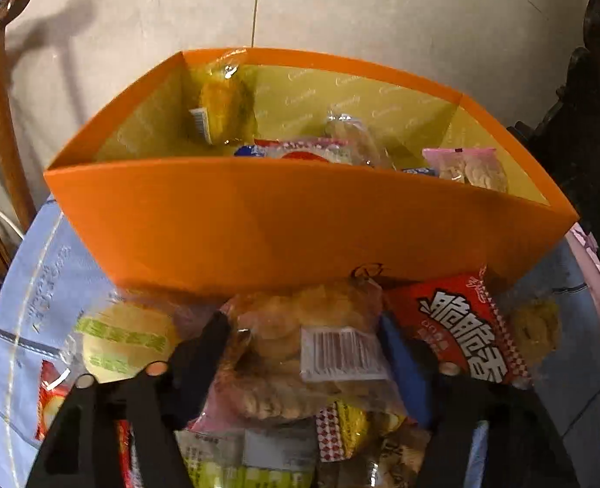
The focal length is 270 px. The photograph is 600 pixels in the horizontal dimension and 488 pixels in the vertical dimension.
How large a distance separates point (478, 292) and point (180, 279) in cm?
16.9

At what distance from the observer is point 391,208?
10.2cm

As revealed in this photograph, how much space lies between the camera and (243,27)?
0.801ft

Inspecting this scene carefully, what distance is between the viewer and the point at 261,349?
104 millimetres

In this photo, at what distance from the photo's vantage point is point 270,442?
93 millimetres

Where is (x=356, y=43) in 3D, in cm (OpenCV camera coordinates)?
(7.1, -25.8, 26.6)

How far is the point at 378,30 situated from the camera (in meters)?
0.25

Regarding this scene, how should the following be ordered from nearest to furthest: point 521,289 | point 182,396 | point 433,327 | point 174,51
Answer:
point 182,396 < point 433,327 < point 521,289 < point 174,51

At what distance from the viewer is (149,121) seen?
0.17 m

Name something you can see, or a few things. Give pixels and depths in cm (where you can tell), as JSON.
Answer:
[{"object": "clear biscuit packet", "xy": [301, 346]}, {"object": "orange box", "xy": [306, 224], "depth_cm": 10.8}]

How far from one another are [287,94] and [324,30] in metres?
0.11

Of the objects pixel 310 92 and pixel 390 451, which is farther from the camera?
pixel 310 92

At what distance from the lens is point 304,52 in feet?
0.72

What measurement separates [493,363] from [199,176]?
0.15 m

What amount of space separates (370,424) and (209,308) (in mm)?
118

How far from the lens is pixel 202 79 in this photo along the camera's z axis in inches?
8.80

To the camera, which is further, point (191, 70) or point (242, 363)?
point (191, 70)

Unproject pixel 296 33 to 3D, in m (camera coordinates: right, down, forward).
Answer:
(-0.006, -0.261, 0.257)
